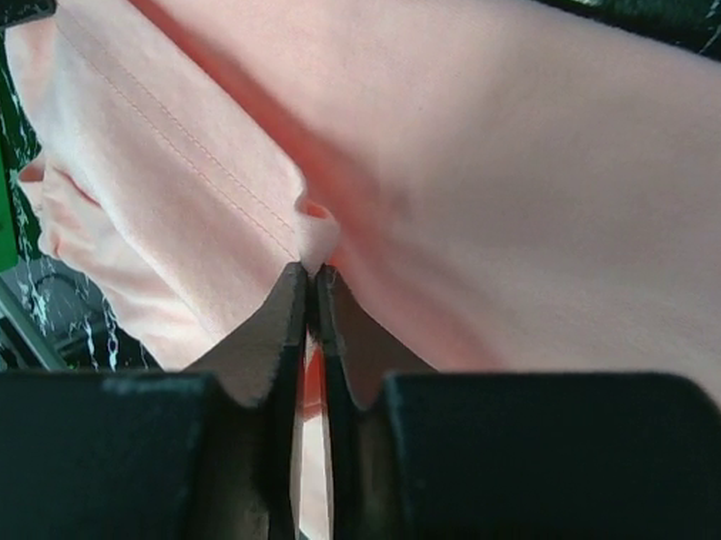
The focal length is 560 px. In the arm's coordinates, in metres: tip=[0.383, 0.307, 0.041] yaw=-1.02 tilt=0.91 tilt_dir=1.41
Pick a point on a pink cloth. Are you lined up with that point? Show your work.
Pink cloth: pixel (247, 84)
Spot straight below the gripper: (360, 254)
Gap right in the image ≈ -0.041 m
Gap up in the image ≈ 0.046 m
Image right, in the arm's axes = (cos(yaw), sin(yaw)) = (cos(-1.02), sin(-1.02)) = (0.523, -0.852)
Image up, in the arm's axes = (-sin(yaw), cos(yaw)) = (0.852, 0.523)
Move = gap right × image right + gap up × image up = -0.041 × (0.523, -0.852) + 0.046 × (0.852, 0.523) = (0.018, 0.059) m
Target = tip + move = (0.383, 0.307) + (0.018, 0.059) = (0.401, 0.366) m
Distance to move = √(0.018² + 0.059²) = 0.062 m
Lined up (within 0.02 m)? 0.062 ≥ 0.02, so no
